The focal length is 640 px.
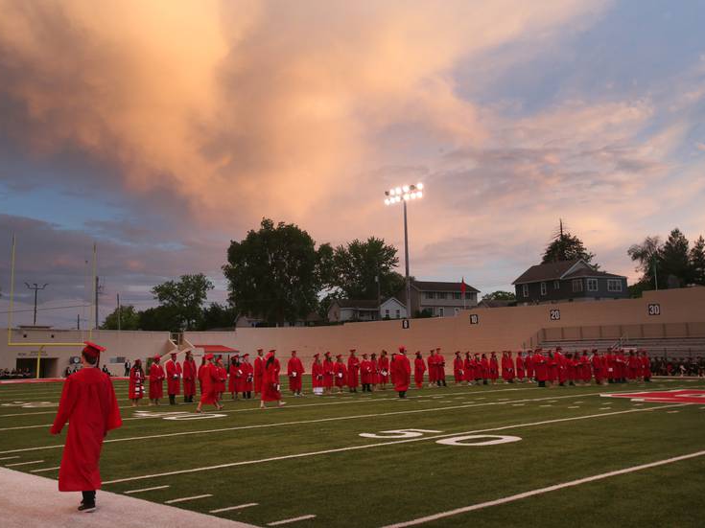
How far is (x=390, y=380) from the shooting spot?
33.8m

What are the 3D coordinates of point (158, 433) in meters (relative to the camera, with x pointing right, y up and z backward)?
(-4.00, -3.51, -13.26)

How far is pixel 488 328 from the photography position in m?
47.5

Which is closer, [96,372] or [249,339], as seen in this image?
[96,372]

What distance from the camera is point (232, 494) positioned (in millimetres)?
7150

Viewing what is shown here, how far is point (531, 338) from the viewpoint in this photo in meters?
44.8

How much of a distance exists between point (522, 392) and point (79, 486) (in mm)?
19600

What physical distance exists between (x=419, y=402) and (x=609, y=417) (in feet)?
22.3

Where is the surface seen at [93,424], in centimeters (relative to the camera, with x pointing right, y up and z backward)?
(-286, -178, -709)

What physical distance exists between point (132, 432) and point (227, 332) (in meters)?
48.5

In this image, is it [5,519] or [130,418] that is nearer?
[5,519]

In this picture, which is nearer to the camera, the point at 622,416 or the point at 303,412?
the point at 622,416

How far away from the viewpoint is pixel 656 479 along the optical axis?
7.44 meters

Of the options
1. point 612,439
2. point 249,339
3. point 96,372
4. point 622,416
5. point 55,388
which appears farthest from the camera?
point 249,339

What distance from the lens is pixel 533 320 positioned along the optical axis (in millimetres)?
45150

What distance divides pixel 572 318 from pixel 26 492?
133ft

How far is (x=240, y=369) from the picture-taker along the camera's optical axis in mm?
24322

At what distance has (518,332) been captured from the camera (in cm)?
4579

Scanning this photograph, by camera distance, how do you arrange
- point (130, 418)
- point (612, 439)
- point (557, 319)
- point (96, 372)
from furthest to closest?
point (557, 319) > point (130, 418) > point (612, 439) > point (96, 372)

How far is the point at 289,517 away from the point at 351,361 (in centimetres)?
2108

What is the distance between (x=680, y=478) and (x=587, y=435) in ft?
12.6

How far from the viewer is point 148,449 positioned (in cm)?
1091

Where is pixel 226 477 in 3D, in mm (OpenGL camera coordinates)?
(-1610, -2742, -8209)
